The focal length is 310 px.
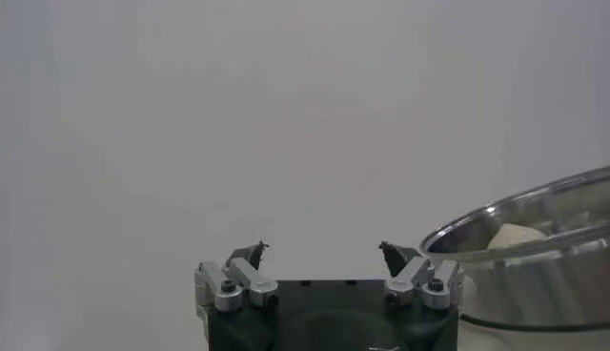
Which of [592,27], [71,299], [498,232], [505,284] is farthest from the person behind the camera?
[592,27]

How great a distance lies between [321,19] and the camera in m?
0.65

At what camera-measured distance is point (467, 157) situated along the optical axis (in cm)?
66.0

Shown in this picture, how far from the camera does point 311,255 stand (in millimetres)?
614

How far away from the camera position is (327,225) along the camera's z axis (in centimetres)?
62.1

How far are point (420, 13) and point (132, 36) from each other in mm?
597

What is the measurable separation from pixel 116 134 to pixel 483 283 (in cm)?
63.6

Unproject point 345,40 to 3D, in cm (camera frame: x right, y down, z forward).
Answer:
(8.1, -28.4, 65.3)

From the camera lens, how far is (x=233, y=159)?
612 mm

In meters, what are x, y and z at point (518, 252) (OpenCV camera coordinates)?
(0.180, 0.064, 0.263)

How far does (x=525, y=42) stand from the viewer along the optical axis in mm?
694

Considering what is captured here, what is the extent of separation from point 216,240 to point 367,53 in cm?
48.7

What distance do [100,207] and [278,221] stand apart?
337 mm

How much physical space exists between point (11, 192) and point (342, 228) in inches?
24.55

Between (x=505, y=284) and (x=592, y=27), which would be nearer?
(x=505, y=284)

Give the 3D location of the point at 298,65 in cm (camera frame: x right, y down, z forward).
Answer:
(-1.6, -22.6, 63.7)

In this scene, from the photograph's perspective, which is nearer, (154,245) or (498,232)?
(498,232)

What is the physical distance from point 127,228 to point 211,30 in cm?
41.7

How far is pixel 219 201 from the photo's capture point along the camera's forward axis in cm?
60.6

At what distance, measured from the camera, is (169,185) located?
59.9 centimetres

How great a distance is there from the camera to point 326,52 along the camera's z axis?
646mm

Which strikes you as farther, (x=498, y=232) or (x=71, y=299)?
(x=71, y=299)

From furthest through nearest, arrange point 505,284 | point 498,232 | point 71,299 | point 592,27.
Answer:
point 592,27
point 71,299
point 498,232
point 505,284
